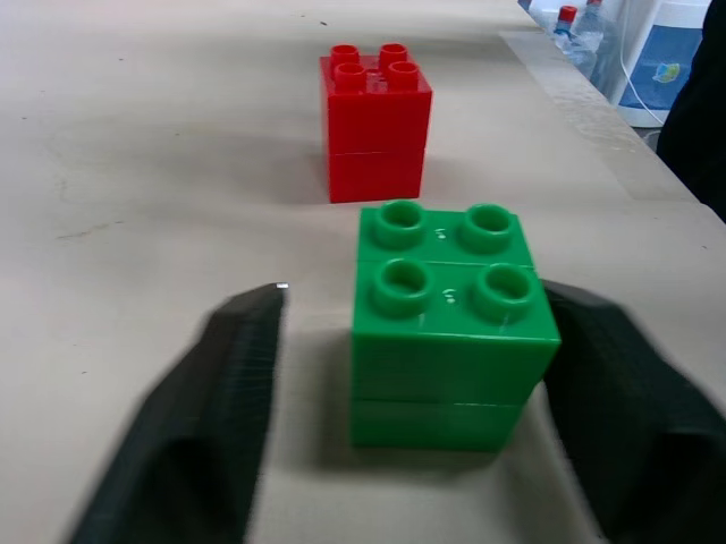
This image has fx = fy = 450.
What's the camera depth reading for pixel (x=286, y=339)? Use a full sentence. Pixel (x=286, y=339) appears at a camera distance of 4.2 inches.
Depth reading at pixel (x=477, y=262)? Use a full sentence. The photo places pixel (x=477, y=262) at a depth of 3.3 inches.
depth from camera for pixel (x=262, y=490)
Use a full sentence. Seen from the camera, pixel (x=262, y=490) lies at a depth of 3.2 inches.
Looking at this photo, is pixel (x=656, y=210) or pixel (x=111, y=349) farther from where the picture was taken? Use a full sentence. Given pixel (x=656, y=210) and pixel (x=111, y=349), the farther one from the lens is pixel (x=656, y=210).
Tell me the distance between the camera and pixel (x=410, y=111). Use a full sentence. Pixel (x=410, y=111) sits 5.3 inches from the camera.
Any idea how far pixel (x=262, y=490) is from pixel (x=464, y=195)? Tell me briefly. Straight-line distance, pixel (x=262, y=490) to pixel (x=464, y=195): 4.4 inches.
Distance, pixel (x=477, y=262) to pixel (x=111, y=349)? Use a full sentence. The vector from pixel (x=477, y=262) to pixel (x=111, y=349) has a length of 3.3 inches.
